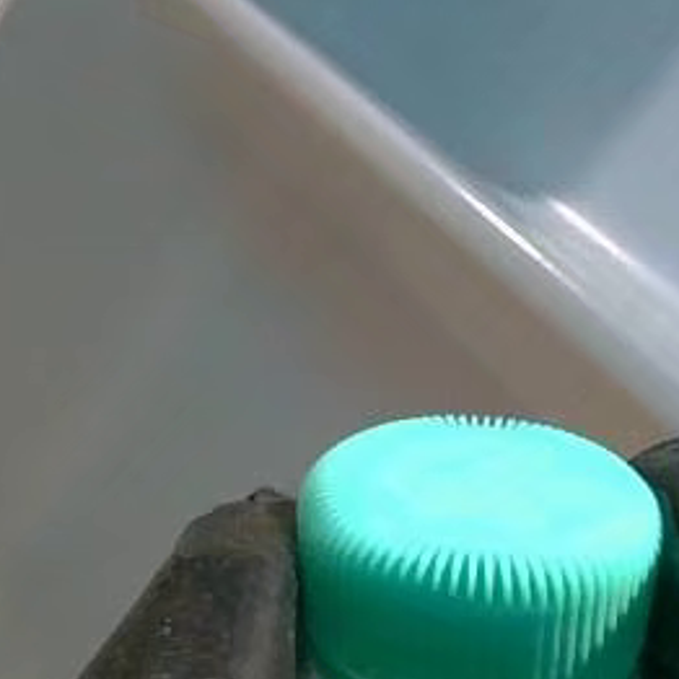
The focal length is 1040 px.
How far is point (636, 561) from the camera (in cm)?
7.9
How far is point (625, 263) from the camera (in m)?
0.223
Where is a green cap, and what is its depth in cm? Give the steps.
Location: (472, 550)
Edges: (304, 588), (651, 588)
Apparent size = 651 - 304 = 347 px
True size ≈ 2.7 cm
Depth = focal length · true size / apparent size = 1040 · 2.7 / 347 = 8.1 cm
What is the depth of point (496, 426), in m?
0.095
